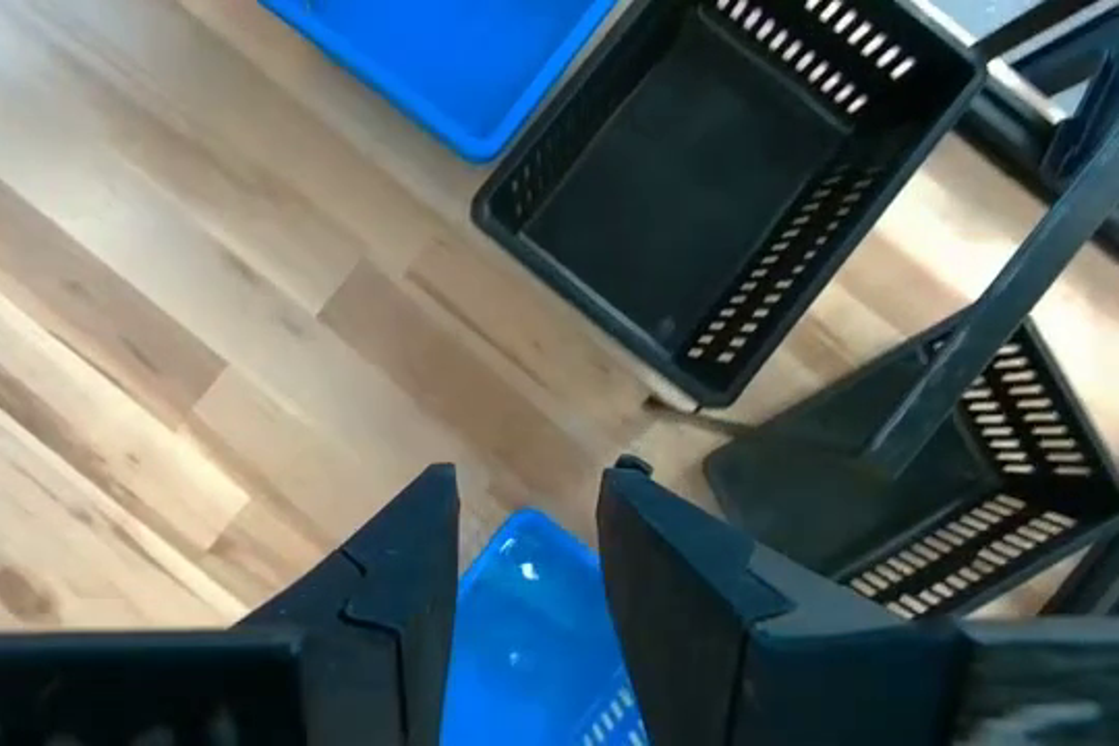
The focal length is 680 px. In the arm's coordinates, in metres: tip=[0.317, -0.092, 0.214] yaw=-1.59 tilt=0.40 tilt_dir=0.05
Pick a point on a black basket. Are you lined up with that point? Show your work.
Black basket: at (689, 193)
Going straight down, the gripper lands at: (502, 431)
Offset right in the image ≈ 0.082 m
Offset up in the image ≈ 0.107 m
Image right, in the arm's axes = (cos(yaw), sin(yaw)) = (cos(-1.59), sin(-1.59)) = (-0.019, -1.000)
Image up, in the arm's axes = (-sin(yaw), cos(yaw)) = (1.000, -0.019)
Move = offset right · image right + offset up · image up = 0.082 · (-0.019, -1.000) + 0.107 · (1.000, -0.019) = (0.105, -0.084) m
Goal = tip + move = (0.317, -0.092) + (0.105, -0.084) = (0.422, -0.176) m
Length of the move = √(0.105² + (-0.084)²) = 0.134 m
Lined up (within 0.02 m)? 0.134 ≥ 0.02, so no
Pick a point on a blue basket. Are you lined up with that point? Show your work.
Blue basket: at (463, 59)
Going straight down, the gripper lands at: (502, 431)
Offset right in the image ≈ -0.018 m
Offset up in the image ≈ 0.177 m
Image right, in the arm's axes = (cos(yaw), sin(yaw)) = (cos(-1.59), sin(-1.59)) = (-0.019, -1.000)
Image up, in the arm's axes = (-sin(yaw), cos(yaw)) = (1.000, -0.019)
Move = offset right · image right + offset up · image up = -0.018 · (-0.019, -1.000) + 0.177 · (1.000, -0.019) = (0.177, 0.015) m
Goal = tip + move = (0.317, -0.092) + (0.177, 0.015) = (0.494, -0.077) m
Length of the move = √(0.177² + 0.015²) = 0.178 m
Lined up (within 0.02 m)? 0.178 ≥ 0.02, so no
